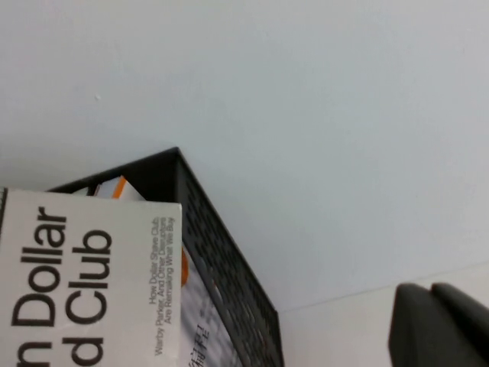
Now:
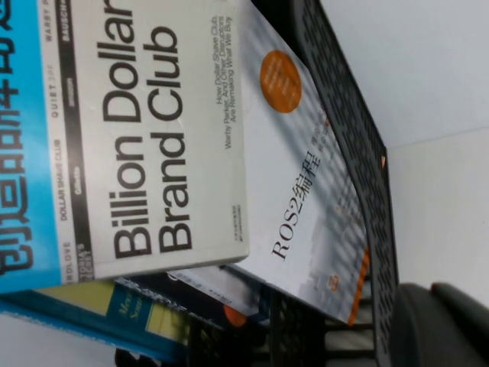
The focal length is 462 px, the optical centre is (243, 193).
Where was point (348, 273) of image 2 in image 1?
out of view
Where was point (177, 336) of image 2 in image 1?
out of view
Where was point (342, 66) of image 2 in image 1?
[228, 245]
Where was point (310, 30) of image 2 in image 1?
[194, 223]
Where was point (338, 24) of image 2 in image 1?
[222, 211]
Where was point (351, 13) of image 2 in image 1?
[232, 203]
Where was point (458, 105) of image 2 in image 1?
[332, 273]
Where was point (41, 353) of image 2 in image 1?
out of view
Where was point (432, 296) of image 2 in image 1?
on the gripper
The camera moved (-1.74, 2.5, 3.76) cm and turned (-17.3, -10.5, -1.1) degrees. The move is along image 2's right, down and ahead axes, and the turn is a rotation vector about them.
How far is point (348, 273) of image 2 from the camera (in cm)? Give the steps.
In image 1: out of view, so can't triangulate
Depth ≈ 40.9 cm
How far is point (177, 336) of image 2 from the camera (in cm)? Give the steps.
In image 1: out of view, so can't triangulate
Depth ≈ 44.2 cm
